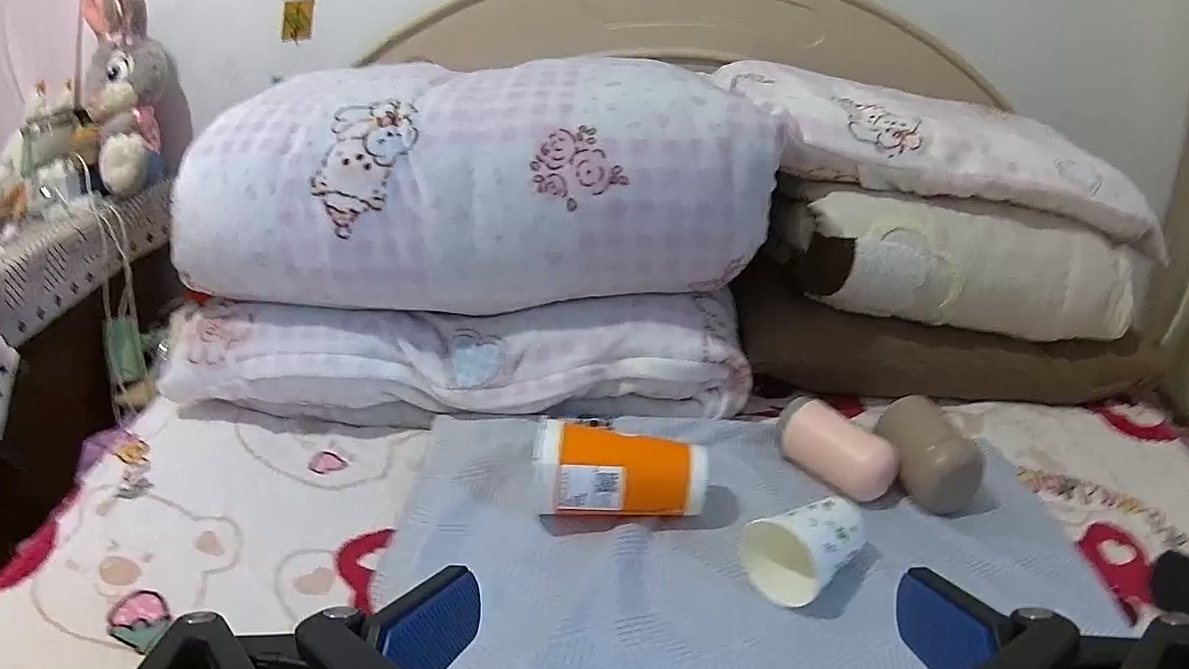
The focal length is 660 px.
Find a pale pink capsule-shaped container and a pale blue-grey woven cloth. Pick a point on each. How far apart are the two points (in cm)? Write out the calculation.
Pale pink capsule-shaped container: at (837, 449), depth ≈ 56.7 cm
Pale blue-grey woven cloth: at (639, 633), depth ≈ 42.4 cm
Gap in the image plane ≈ 20.4 cm
Depth gap = 56.7 - 42.4 = 14.3 cm
Straight-line distance = √(gap in the image plane² + depth gap²) = √(20.4² + 14.3²) = 24.9 cm
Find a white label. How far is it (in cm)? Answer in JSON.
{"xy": [589, 487], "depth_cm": 48.7}
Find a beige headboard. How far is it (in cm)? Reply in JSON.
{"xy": [674, 8], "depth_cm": 89.0}
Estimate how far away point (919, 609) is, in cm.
12.7
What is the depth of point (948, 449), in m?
0.54
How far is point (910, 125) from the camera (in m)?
0.67
